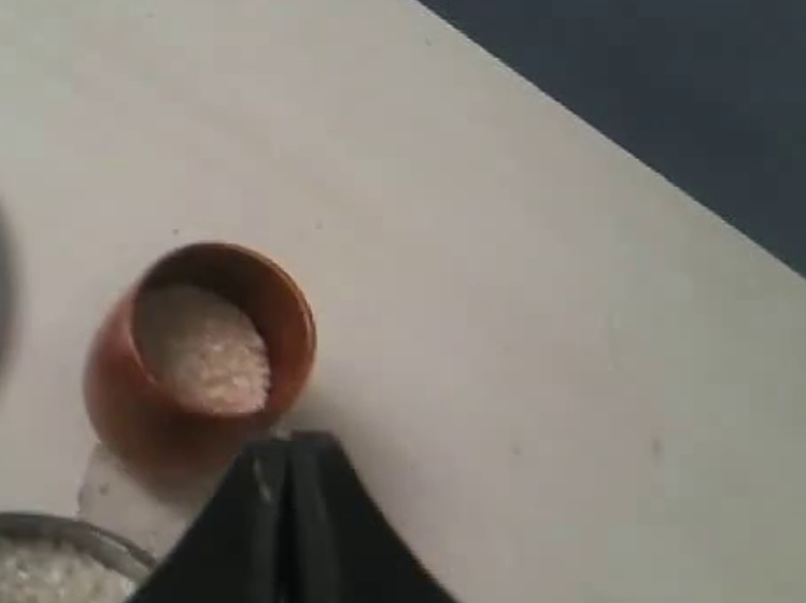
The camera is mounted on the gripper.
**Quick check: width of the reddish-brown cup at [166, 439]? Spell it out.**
nine centimetres

